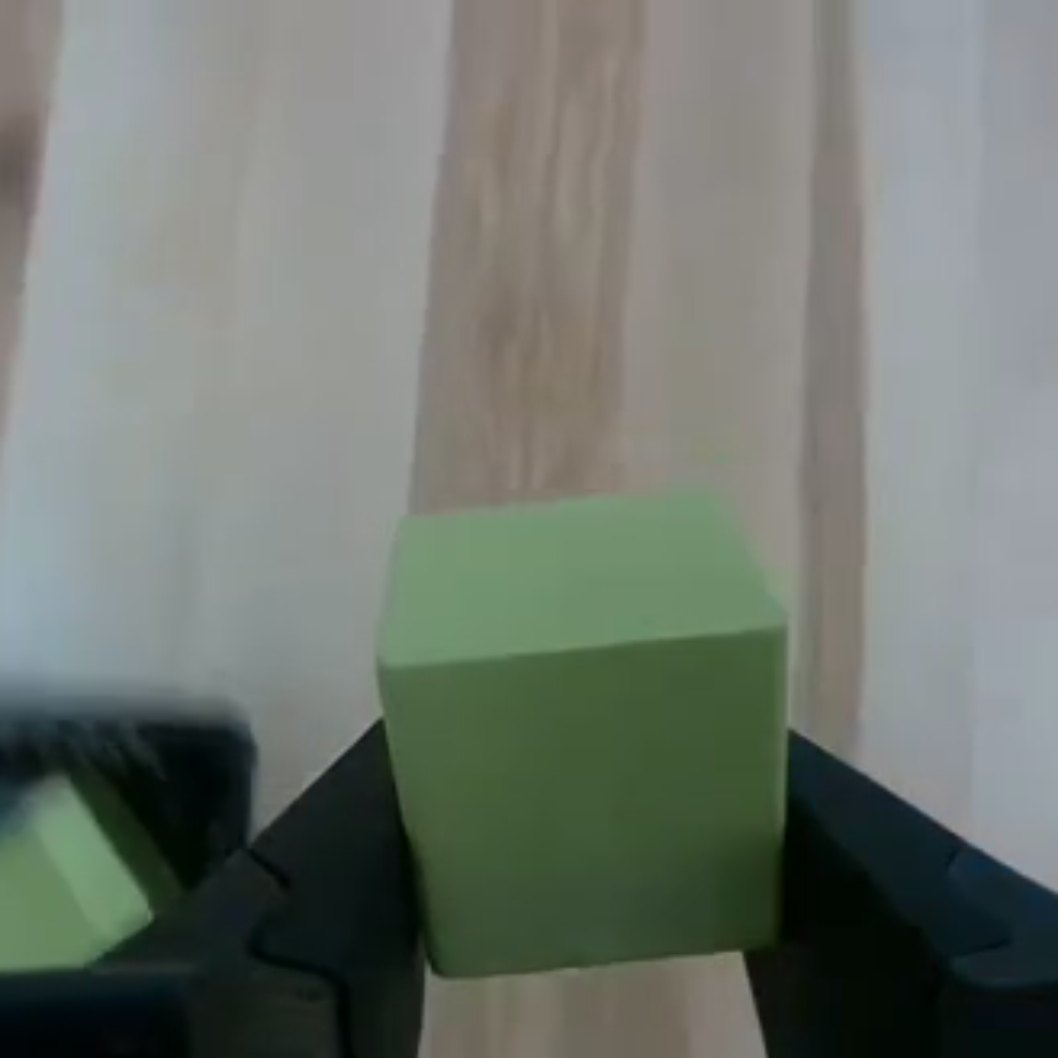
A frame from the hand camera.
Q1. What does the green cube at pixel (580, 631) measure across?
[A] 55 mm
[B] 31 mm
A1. B

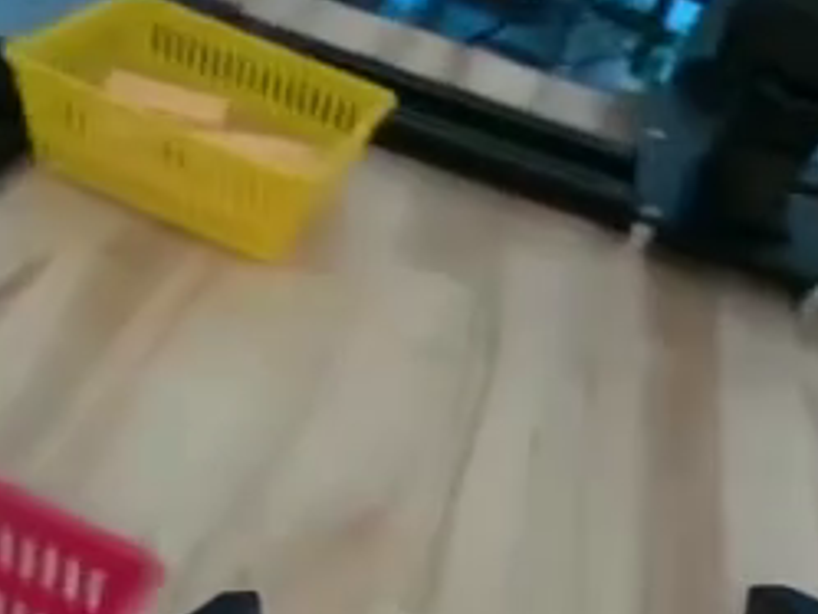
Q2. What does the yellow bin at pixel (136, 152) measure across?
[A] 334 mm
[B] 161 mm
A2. B

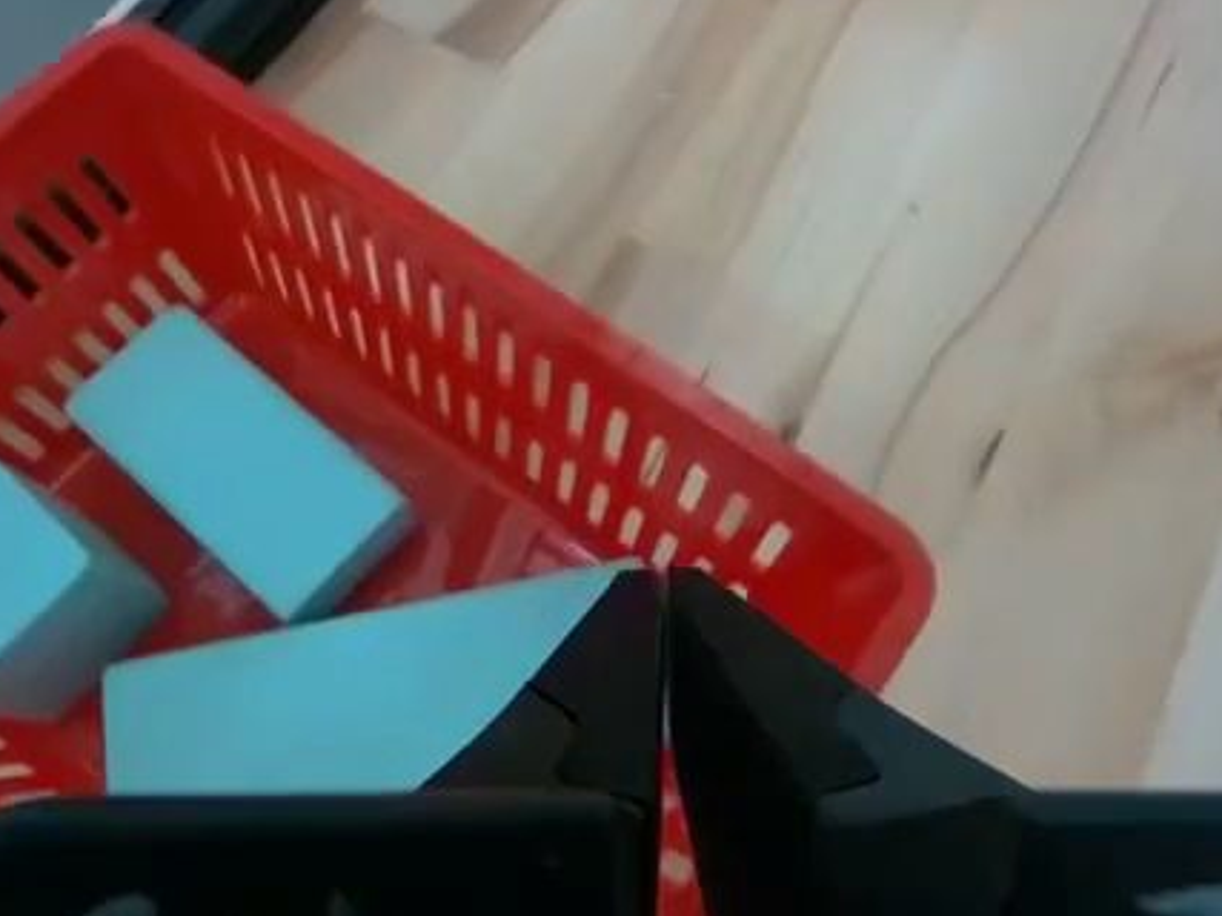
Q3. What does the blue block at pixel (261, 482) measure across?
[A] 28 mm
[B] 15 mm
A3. A

